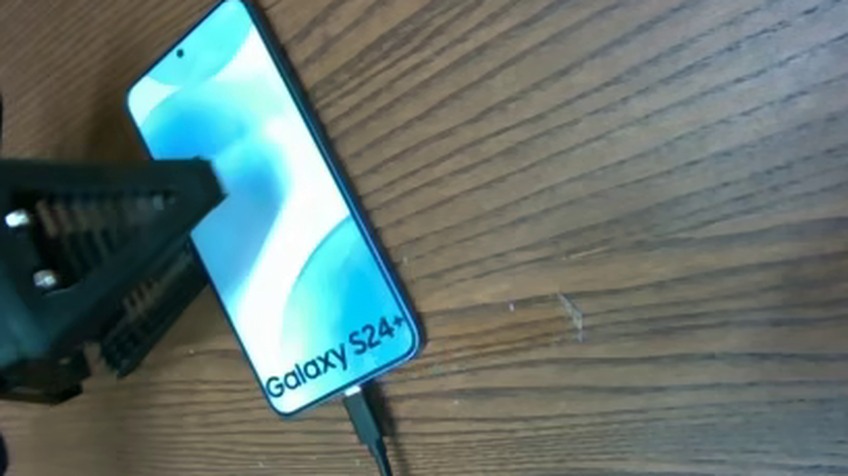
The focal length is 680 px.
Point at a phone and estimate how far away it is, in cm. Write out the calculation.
Pixel: (321, 314)
Edge pixels: (181, 38), (355, 386)
Apparent size = sqrt((355 - 181)^2 + (386 - 38)^2) = 389 px
Physical size: about 16.2 cm
Distance = focal length * physical size / apparent size = 680 * 16.2 / 389 = 28.3 cm
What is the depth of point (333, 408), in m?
0.289
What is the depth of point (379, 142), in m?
0.249
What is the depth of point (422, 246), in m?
0.248
